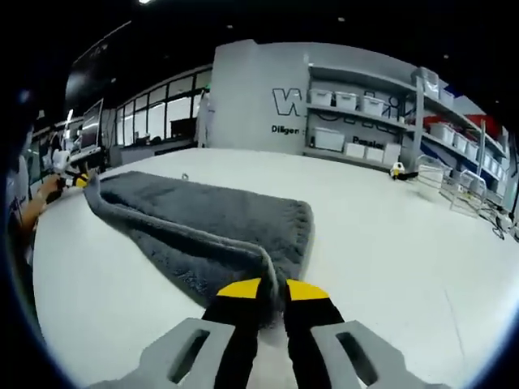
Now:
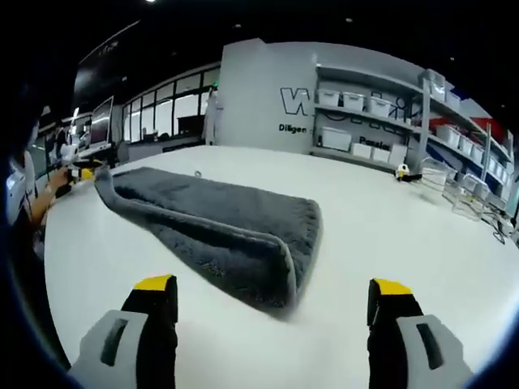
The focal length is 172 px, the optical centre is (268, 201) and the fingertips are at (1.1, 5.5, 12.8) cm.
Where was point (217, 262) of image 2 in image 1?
[193, 273]
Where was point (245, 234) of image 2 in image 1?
[223, 243]
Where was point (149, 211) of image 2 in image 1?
[129, 217]
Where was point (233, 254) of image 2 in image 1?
[211, 264]
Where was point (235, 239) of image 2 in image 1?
[213, 248]
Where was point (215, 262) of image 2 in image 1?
[191, 274]
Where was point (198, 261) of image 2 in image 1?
[174, 272]
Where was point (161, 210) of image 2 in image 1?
[141, 215]
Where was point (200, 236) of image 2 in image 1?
[178, 244]
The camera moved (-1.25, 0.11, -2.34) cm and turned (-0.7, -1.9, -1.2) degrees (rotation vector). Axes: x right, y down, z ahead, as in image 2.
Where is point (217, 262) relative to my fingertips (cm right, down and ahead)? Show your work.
Same point in image 1: (193, 273)
Lens distortion: too large to triangulate
Estimated depth ≈ 16.8 cm
Right of the camera ≈ -5.4 cm
Down from the camera ≈ 6.4 cm
From the fingertips = (right, down, depth) - fingertips = (-5.4, 6.4, 16.8) - (1.1, 5.5, 12.8) = (-6.5, 0.9, 4.0) cm
Between the fingers? no
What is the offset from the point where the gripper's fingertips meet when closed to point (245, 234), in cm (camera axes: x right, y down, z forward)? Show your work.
Same point in image 1: (223, 243)
Lens distortion: small
With the camera's turn undone = (223, 243) rotated by (0.7, 1.9, 1.2) degrees = (228, 240)
Parallax in x = 228 - 245 = -17 px
Pixels from centre = 228 - 268 = -40 px
Depth = (focal length * move right - pixels from centre * move ahead) / parallax = (172 * (-1.25) - (-40) * (-2.34)) / (-17) = (-215 - 93.6) / (-17) = -308.6 / (-17) = 18.2 cm
Right of the camera = (x - centre x) * depth / focal length = (245 - 268) * 18.2 / 172 = -2.4 cm
Down from the camera = (y - centre y) * depth / focal length = (234 - 201) * 18.2 / 172 = 3.5 cm
From the fingertips = (right, down, depth) - fingertips = (-2.4, 3.5, 18.2) - (1.1, 5.5, 12.8) = (-3.5, -2.0, 5.4) cm
Between the fingers? no
